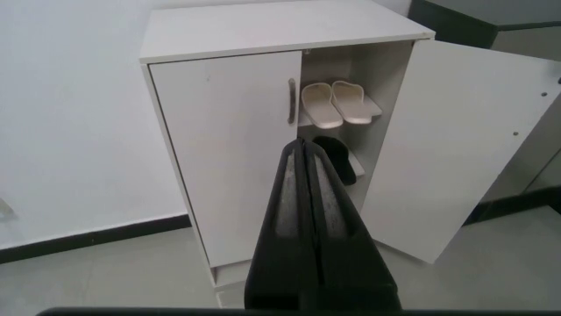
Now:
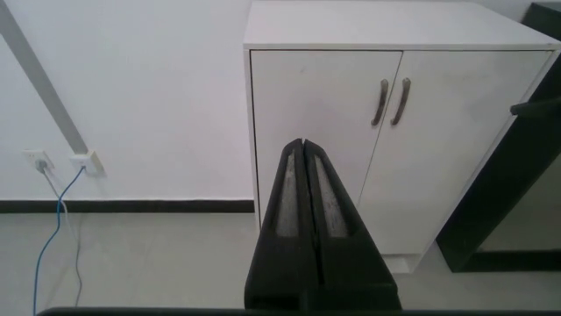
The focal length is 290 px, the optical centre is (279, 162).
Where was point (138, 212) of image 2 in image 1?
[68, 250]
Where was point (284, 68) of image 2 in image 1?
[188, 79]
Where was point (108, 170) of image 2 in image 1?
[19, 211]
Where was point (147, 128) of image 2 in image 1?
[60, 157]
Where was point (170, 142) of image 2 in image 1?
[90, 168]
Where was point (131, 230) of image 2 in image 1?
[62, 271]
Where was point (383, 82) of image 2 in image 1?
[290, 81]
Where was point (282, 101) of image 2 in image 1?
[194, 112]
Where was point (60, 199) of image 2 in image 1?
out of view
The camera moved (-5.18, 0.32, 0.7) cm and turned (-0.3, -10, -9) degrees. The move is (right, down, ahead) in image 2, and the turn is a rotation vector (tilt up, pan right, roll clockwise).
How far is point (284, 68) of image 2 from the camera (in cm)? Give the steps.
Match in image 1: (188, 79)
Lens distortion: small
Without the rotation = (188, 79) rotated by (0.3, 10, 9) degrees = (254, 71)
Disparity in x = 254 − 284 = -30 px
Pixels from centre = 254 − 279 = -25 px
Depth = (focal length × move right − pixels from centre × move ahead) ÷ disparity = (290 × (-5.18) − (-25) × 0.7) ÷ (-30) = (-1502.2 − (-17.5)) ÷ (-30) = -1484.7 ÷ (-30) = 49.5 cm
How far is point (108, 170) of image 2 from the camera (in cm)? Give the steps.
Match in image 1: (19, 211)
Lens distortion: small
Without the rotation = (19, 211) rotated by (0.3, 10, 9) degrees = (95, 171)
Disparity in x = 95 − 108 = -13 px
Pixels from centre = 95 − 279 = -184 px
Depth = (focal length × move right − pixels from centre × move ahead) ÷ disparity = (290 × (-5.18) − (-184) × 0.7) ÷ (-13) = (-1502.2 − (-128.8)) ÷ (-13) = -1373.4 ÷ (-13) = 105.6 cm
